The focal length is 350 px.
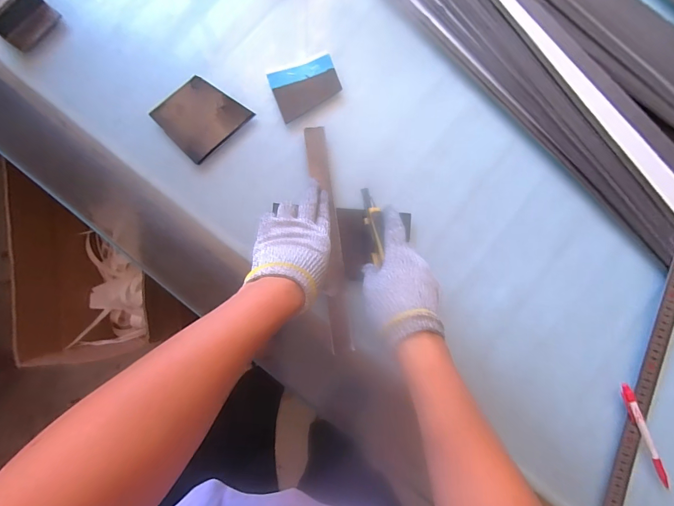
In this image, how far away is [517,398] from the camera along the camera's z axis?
458mm

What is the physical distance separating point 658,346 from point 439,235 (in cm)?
32.0

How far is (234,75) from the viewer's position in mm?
497

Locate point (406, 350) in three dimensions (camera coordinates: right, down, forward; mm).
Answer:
(59, 82, 299)

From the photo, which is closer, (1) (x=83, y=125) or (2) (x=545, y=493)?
(2) (x=545, y=493)

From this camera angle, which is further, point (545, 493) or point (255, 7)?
point (255, 7)

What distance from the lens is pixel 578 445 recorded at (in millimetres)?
450

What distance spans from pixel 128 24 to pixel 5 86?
7.15 inches

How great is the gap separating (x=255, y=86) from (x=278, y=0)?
144 mm

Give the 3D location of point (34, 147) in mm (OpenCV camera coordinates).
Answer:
(-390, -136, 473)

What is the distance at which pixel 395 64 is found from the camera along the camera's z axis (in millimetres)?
499

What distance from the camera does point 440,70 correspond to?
0.495 metres

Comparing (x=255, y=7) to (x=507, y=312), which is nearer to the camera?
(x=507, y=312)

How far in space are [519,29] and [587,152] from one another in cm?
19.8

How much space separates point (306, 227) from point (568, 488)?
46.3cm

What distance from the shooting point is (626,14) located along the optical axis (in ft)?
1.637

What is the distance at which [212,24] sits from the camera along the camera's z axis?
512 mm

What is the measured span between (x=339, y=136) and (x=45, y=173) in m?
0.378

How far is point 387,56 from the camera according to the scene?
501 mm

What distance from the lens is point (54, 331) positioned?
0.816 metres

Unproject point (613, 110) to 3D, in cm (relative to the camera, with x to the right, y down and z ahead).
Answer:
(38.0, -19.5, 47.4)
